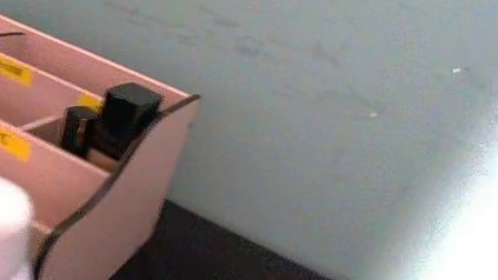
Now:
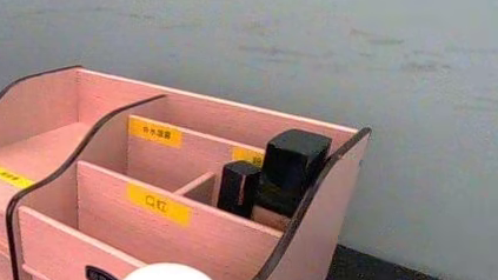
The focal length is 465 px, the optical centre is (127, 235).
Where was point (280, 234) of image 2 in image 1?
[108, 175]
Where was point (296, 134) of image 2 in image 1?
[133, 87]
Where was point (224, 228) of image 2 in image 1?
[59, 165]
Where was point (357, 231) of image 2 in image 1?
[185, 190]
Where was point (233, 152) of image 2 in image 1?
[80, 98]
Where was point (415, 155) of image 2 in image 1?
[237, 128]
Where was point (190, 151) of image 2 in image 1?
[39, 91]
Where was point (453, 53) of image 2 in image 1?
[274, 44]
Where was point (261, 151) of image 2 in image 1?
[103, 99]
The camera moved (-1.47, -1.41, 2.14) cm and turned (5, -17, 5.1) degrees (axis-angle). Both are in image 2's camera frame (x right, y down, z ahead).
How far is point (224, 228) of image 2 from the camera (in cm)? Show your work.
In image 1: (59, 165)
Lens distortion: small
With the camera's turn undone = (59, 165) rotated by (-5, 17, -5.1) degrees = (194, 206)
Shift in x = 194 - 224 = -30 px
Pixels from centre = 194 - 127 = 67 px
Depth = (focal length × move right - pixels from centre × move ahead) / shift = (465 × (-1.47) - 67 × 2.14) / (-30) = (-683.55 - 143.38) / (-30) = -826.93 / (-30) = 27.6 cm
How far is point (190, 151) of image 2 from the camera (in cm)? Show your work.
In image 1: (39, 91)
Lens distortion: small
With the camera's turn undone = (39, 91) rotated by (-5, 17, -5.1) degrees = (168, 138)
Shift in x = 168 - 190 = -22 px
Pixels from centre = 168 - 127 = 41 px
Depth = (focal length × move right - pixels from centre × move ahead) / shift = (465 × (-1.47) - 41 × 2.14) / (-22) = (-683.55 - 87.74) / (-22) = -771.29 / (-22) = 35.1 cm
